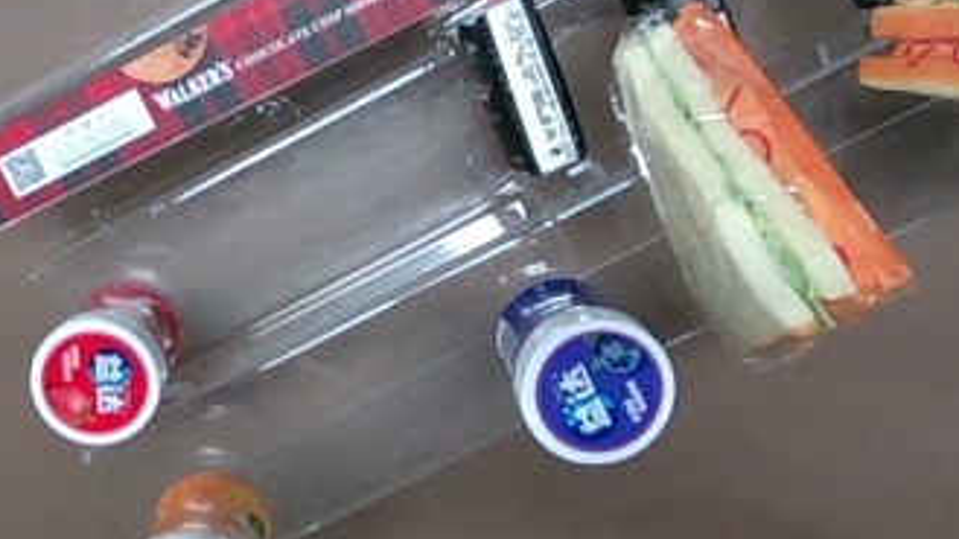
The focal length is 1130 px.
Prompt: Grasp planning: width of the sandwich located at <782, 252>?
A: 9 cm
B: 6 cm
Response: B

